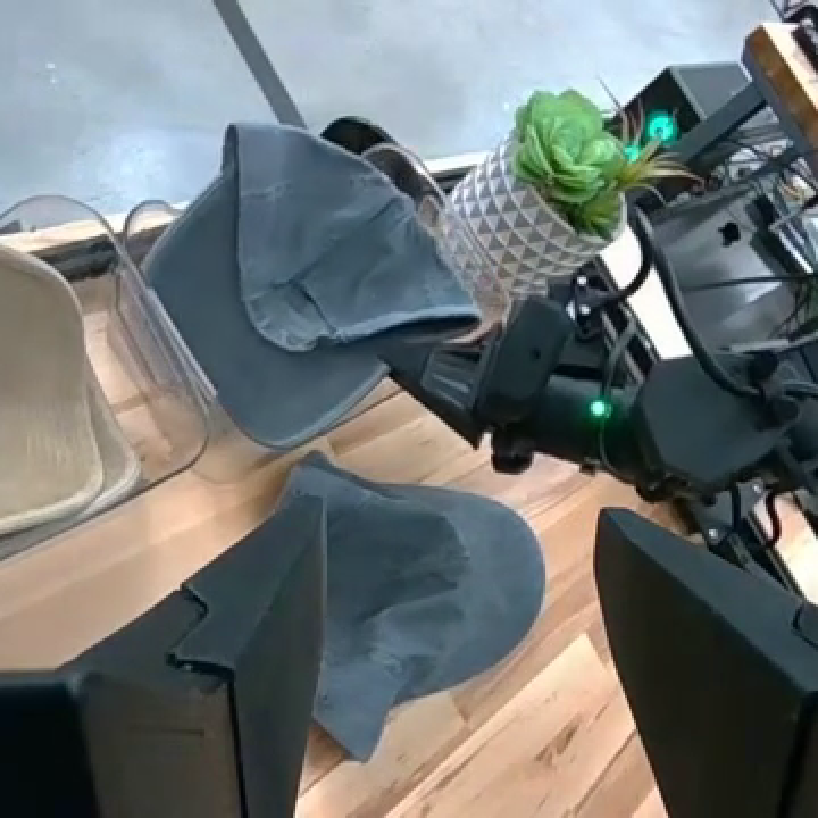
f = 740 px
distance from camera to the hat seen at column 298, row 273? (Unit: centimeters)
About 52.2 centimeters.
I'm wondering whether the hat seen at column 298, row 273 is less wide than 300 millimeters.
Yes.
